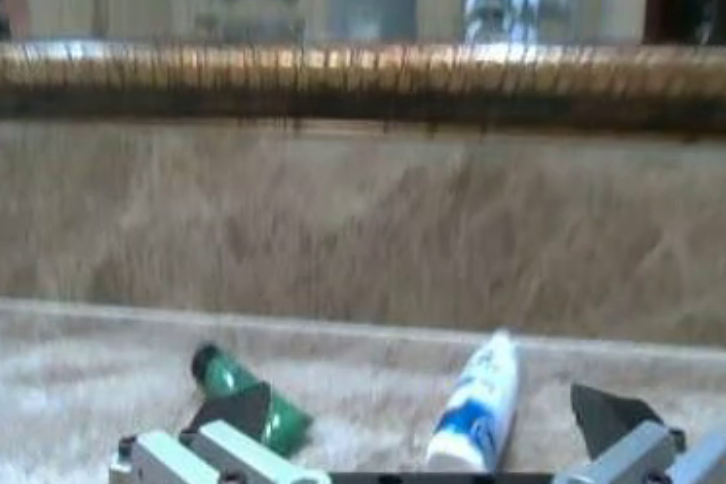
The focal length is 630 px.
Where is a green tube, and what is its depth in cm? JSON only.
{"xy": [209, 364], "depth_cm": 44.5}
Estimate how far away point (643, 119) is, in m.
0.487
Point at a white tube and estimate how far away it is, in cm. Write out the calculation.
Pixel: (471, 432)
Edges: (452, 394), (512, 417)
Size in pixels = sqrt((512 - 452)^2 + (417 - 394)^2) = 64 px
Real size: about 3.9 cm
Distance = focal length * real size / size in pixels = 630 * 3.9 / 64 = 38.4 cm
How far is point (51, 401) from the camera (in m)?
0.454
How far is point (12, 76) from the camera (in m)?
0.555
